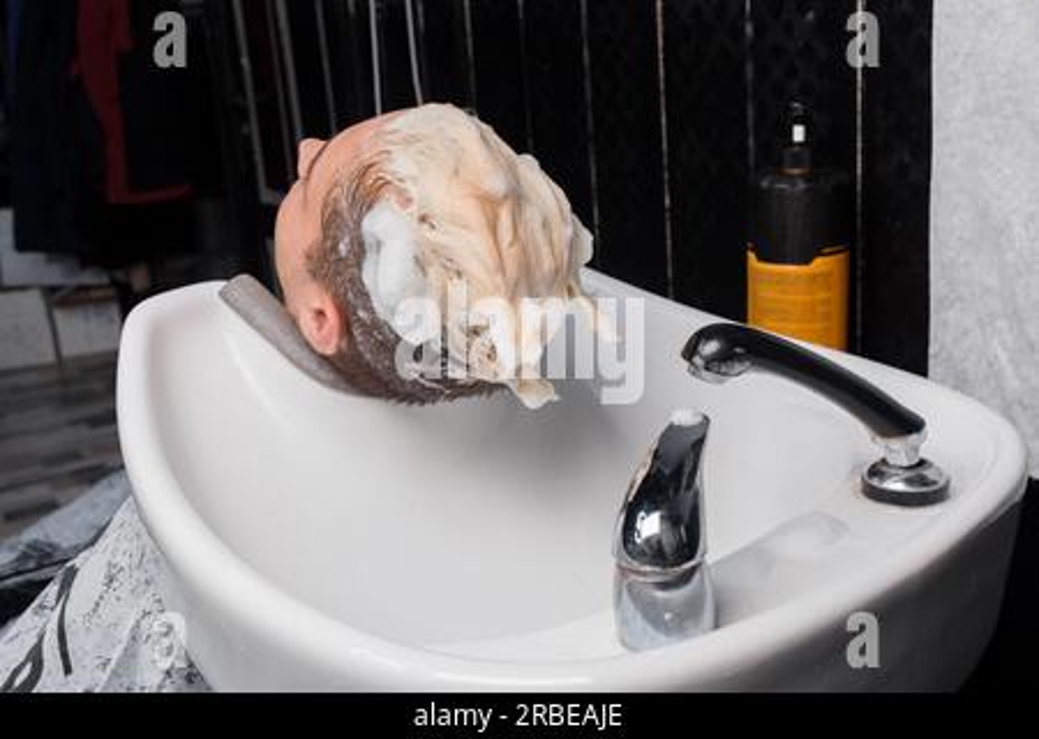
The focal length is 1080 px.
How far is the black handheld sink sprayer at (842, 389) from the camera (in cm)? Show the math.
Endpoints: (704, 326), (948, 496)
Actual size ≈ 19.2 cm
Size in pixels = √((948 - 704)² + (496 - 326)²) = 297 px
Depth = focal length × actual size / size in pixels = 1080 × 19.2 / 297 = 69.8 cm
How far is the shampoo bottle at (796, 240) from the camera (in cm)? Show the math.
Endpoints: (798, 102), (798, 339)
Actual size ≈ 22.3 cm
Size in pixels = 339 - 102 = 237 px
Depth = focal length × actual size / size in pixels = 1080 × 22.3 / 237 = 101.6 cm
